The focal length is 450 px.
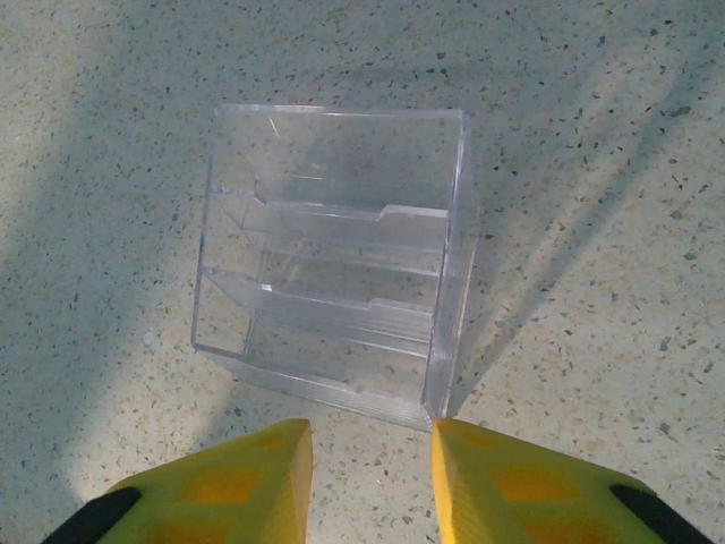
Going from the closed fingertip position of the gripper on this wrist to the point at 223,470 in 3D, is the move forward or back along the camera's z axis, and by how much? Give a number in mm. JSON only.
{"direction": "back", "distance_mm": 23}

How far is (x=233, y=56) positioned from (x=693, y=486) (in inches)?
12.01

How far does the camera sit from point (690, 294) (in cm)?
17.2

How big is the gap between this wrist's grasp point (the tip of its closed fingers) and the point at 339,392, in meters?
0.12

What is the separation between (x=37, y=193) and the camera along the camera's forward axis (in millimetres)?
299

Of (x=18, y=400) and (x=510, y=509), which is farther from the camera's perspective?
(x=18, y=400)

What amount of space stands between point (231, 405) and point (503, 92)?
0.20 metres

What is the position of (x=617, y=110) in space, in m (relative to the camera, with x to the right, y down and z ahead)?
(0.110, -0.072, 0.190)

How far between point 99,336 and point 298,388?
13.6 cm

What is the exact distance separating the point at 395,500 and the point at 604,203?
0.16m

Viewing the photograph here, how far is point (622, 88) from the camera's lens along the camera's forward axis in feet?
0.62

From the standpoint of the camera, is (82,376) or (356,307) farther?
(82,376)

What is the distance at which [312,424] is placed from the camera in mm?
213

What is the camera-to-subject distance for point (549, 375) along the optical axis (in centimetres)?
18.3

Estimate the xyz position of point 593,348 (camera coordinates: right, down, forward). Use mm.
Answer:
(93, 29, 180)

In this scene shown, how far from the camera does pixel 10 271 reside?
297 mm

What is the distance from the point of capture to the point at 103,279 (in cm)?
26.9

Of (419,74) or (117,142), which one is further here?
(117,142)

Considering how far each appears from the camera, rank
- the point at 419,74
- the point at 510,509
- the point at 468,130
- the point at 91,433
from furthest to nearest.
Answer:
1. the point at 91,433
2. the point at 419,74
3. the point at 468,130
4. the point at 510,509

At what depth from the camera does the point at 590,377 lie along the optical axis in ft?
0.59

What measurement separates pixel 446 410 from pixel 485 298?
0.05 m

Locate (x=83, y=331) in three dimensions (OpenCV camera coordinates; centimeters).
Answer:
(-17.1, 3.3, 26.8)

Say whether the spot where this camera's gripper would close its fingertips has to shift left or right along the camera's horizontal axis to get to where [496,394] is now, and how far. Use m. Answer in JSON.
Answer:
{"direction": "right", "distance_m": 0.055}

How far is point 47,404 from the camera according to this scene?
0.27 m

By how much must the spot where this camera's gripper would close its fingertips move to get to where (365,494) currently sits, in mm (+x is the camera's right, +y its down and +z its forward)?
(-1, 64, 108)

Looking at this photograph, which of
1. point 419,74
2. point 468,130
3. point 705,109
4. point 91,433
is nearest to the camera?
point 468,130

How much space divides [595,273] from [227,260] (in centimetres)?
18.0
